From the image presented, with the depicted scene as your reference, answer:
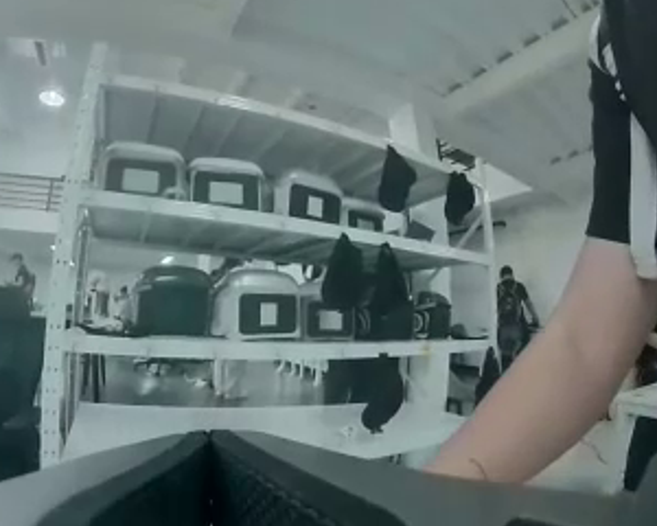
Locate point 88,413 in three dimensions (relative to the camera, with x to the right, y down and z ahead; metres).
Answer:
(-0.887, 0.606, 0.970)

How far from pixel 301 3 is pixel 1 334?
2.331 metres

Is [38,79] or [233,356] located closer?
[233,356]

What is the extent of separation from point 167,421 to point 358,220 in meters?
1.197

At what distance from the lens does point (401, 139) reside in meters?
2.423

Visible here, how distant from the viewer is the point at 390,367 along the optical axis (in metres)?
1.264

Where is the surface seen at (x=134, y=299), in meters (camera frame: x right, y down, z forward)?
(-0.630, 0.121, 0.954)

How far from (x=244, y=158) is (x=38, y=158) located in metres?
5.619

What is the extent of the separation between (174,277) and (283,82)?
5.034ft

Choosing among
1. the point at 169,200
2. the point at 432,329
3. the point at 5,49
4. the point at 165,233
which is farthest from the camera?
the point at 5,49

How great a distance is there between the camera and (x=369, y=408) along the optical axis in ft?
3.993

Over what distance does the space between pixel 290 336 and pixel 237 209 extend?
49.6 centimetres

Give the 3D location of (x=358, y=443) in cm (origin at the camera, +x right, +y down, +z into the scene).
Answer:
(14.1, 65.5, 117.2)

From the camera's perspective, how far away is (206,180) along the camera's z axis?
1.051 meters

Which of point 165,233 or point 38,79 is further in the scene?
point 38,79

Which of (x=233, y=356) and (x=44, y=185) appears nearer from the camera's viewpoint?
(x=233, y=356)

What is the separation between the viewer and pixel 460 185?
5.328ft

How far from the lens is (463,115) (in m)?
2.685

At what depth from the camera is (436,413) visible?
1.707m

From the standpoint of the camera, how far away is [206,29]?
5.164 ft

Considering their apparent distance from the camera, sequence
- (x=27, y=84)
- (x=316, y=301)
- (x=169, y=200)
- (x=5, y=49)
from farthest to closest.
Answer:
(x=27, y=84), (x=5, y=49), (x=316, y=301), (x=169, y=200)

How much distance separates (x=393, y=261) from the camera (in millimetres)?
1297

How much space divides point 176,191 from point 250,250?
1.843 feet
